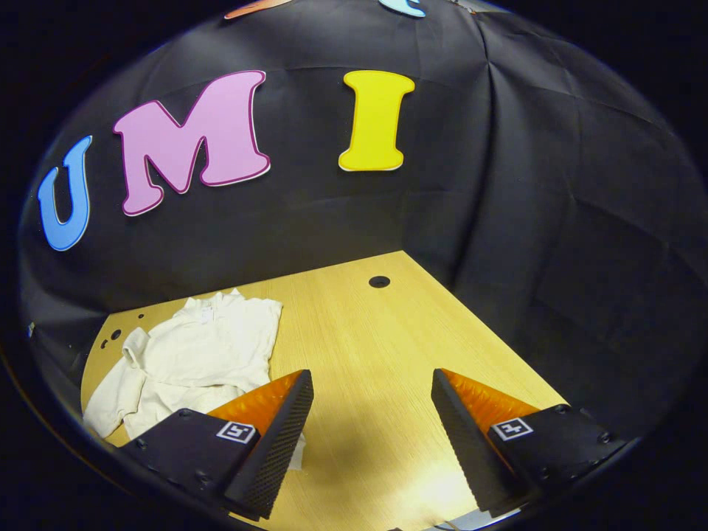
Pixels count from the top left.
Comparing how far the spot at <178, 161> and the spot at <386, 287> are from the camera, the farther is the spot at <386, 287>.
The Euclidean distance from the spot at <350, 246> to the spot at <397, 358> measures 39cm.
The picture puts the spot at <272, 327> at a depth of 46cm.
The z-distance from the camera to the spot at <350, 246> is 67cm.
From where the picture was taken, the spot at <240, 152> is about 40cm away.
